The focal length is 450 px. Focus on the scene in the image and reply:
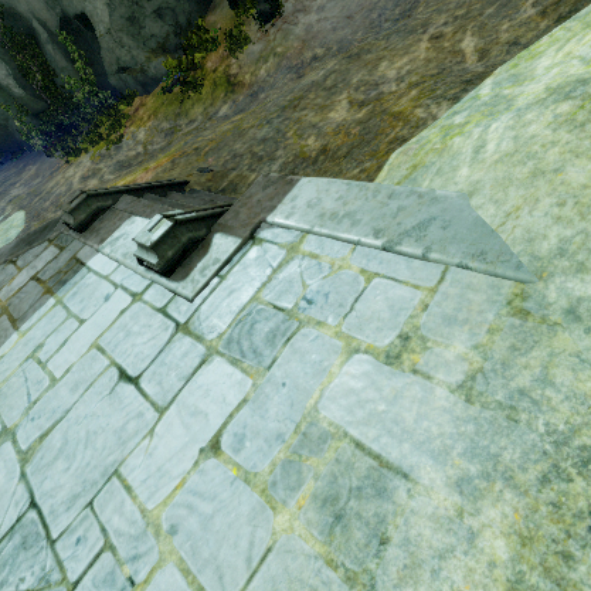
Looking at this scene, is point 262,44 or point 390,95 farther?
point 262,44

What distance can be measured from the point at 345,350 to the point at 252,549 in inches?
49.6

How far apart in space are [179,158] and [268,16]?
6.26 meters

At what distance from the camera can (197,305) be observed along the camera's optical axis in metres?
4.44

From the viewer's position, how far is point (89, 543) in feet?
11.0

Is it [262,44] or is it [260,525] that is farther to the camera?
[262,44]

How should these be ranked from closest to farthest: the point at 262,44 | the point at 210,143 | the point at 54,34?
1. the point at 210,143
2. the point at 262,44
3. the point at 54,34

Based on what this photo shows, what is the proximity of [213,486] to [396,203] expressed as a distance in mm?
2545

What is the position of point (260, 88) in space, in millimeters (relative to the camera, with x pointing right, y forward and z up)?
(-979, 12252, 5882)

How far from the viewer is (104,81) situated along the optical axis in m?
18.2

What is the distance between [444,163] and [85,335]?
4.15 meters

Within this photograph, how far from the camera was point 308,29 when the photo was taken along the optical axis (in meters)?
12.0

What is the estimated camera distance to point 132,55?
1488 cm

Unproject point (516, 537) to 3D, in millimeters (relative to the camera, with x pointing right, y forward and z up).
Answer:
(986, 2095, -1054)

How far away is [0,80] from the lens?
59.4ft

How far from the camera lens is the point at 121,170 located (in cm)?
1362

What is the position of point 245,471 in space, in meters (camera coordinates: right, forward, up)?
(-0.30, 3.05, -1.08)

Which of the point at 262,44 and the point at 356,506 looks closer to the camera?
the point at 356,506

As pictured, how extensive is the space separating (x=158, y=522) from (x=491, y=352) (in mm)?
2344

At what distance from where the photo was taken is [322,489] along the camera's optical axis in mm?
2705

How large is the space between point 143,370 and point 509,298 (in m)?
3.11

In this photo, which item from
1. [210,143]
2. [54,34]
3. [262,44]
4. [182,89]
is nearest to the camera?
[210,143]

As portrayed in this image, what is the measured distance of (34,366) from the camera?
17.3 feet
